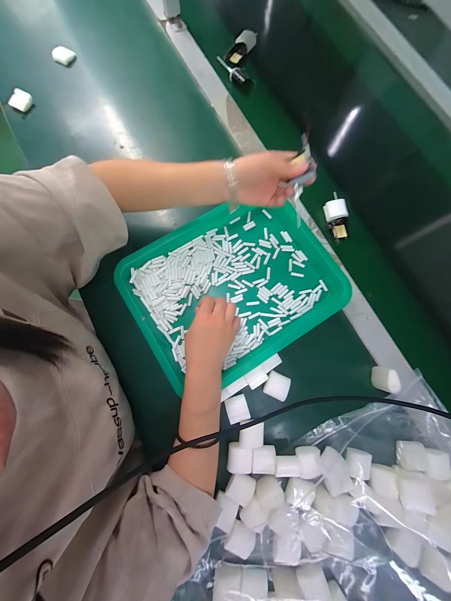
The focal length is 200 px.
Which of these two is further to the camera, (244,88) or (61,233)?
(244,88)

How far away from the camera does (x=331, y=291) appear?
13.87 inches

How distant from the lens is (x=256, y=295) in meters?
0.355

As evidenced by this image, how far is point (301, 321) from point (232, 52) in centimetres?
63.7

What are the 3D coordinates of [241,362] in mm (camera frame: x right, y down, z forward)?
(25, 98, 322)

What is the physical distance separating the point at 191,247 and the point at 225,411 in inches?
10.89

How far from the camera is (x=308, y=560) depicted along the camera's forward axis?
27.5 centimetres

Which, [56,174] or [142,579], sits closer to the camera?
[142,579]

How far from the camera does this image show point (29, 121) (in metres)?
0.413

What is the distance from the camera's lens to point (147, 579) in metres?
0.182

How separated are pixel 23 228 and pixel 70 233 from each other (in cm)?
5.1

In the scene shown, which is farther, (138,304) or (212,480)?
(138,304)

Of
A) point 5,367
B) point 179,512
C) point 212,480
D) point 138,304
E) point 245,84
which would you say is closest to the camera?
point 5,367

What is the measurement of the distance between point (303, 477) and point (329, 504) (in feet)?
0.143

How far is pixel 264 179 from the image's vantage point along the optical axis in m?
0.265

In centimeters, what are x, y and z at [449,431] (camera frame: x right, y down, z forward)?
(33.9, 19.8, 30.7)

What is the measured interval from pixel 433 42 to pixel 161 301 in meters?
0.911

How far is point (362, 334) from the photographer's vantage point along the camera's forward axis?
0.354 m

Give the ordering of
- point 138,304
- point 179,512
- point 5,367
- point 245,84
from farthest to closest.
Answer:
point 245,84 > point 138,304 > point 179,512 > point 5,367

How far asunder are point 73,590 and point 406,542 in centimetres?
39.5

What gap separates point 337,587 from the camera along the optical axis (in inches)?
10.90

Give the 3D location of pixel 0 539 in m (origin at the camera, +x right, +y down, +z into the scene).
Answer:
(-0.143, 0.153, 0.129)

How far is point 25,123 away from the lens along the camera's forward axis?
41.0 centimetres
